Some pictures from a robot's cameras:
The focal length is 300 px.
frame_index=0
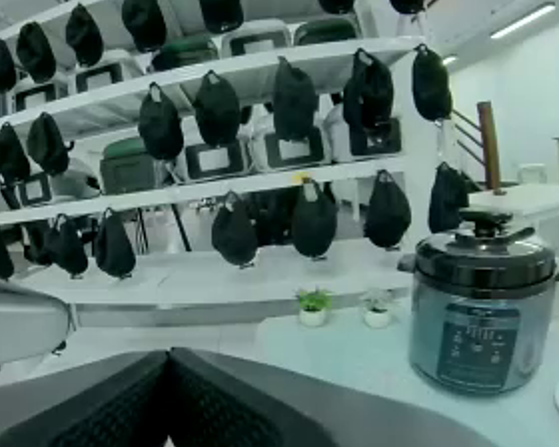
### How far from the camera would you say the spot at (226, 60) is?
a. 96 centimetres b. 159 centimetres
a

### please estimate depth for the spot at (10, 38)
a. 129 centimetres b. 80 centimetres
b

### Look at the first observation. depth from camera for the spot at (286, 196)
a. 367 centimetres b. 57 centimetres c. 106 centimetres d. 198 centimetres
d

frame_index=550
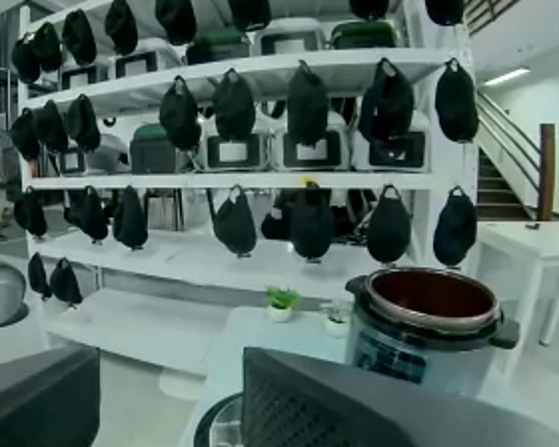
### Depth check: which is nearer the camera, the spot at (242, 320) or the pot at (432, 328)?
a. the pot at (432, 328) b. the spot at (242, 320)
a

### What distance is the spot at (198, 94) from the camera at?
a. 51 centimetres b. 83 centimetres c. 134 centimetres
c

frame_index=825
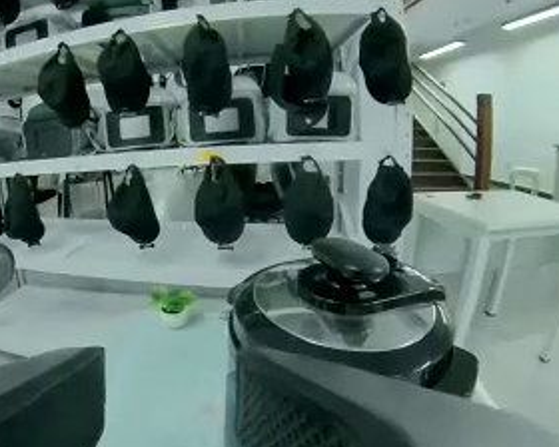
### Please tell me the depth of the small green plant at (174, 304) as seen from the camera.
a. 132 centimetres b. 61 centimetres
b

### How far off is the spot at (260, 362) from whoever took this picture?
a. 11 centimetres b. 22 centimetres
a

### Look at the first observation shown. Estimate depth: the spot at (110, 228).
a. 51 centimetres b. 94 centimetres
b

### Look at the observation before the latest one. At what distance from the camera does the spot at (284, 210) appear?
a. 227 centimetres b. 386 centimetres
a

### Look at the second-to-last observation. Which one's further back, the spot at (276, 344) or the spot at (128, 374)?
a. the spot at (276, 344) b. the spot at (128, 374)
b

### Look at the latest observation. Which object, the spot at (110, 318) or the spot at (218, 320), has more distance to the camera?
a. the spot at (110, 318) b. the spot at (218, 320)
a

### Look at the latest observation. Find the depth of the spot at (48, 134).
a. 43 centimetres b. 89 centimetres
b

